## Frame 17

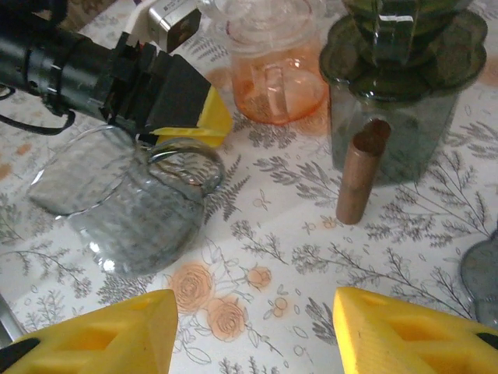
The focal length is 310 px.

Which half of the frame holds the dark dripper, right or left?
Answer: right
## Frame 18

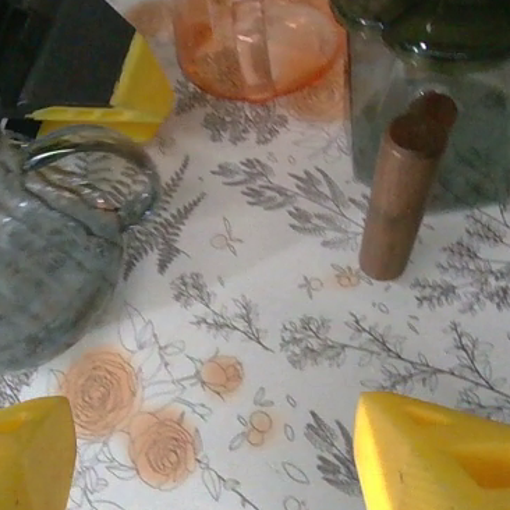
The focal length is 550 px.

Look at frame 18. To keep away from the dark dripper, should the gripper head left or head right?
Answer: left
